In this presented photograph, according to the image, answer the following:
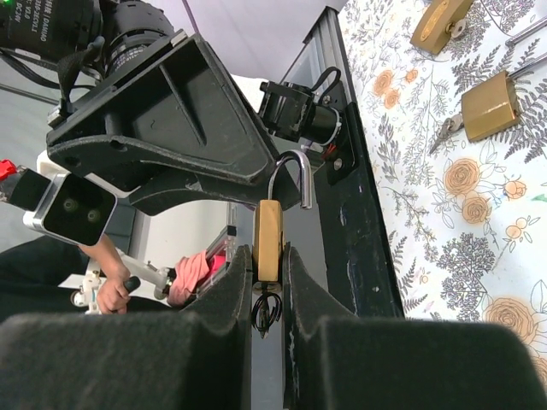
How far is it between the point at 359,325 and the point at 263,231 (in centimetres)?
9.1

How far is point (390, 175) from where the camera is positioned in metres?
0.445

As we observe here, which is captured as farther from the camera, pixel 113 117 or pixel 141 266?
pixel 141 266

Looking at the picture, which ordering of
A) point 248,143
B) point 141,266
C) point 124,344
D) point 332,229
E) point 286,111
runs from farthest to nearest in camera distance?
point 141,266
point 332,229
point 286,111
point 248,143
point 124,344

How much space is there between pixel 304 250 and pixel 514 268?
34.5 centimetres

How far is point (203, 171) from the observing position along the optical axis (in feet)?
0.491

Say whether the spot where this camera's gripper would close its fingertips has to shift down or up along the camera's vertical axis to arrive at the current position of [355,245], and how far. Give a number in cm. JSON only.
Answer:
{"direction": "down", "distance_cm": 3.3}

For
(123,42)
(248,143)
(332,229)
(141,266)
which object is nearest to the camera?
(248,143)

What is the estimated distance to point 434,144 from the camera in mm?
386

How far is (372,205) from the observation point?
0.470 meters

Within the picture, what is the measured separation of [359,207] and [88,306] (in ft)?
2.699

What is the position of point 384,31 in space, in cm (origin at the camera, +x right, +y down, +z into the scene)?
(17.3, -27.8, 52.1)

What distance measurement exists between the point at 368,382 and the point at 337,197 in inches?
20.52

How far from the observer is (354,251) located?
0.478 metres

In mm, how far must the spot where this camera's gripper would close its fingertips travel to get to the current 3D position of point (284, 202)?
25

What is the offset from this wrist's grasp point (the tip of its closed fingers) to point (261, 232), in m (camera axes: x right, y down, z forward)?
(-0.003, -0.010, -0.026)

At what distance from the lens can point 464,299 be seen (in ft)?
1.053

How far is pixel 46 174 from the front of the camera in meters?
0.211

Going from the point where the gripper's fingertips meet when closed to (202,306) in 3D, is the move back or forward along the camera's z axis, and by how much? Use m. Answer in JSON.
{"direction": "back", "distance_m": 0.068}

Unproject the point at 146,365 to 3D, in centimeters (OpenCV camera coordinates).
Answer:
(-1.2, 1.5, 3.1)

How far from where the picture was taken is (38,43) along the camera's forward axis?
199 mm

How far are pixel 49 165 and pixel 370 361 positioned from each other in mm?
236

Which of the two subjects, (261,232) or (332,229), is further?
(332,229)

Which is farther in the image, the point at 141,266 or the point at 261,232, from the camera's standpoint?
the point at 141,266

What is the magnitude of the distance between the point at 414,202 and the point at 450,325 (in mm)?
396

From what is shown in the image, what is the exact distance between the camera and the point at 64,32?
0.663 feet

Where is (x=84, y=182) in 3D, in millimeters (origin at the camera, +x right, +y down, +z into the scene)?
(-125, -17, 220)
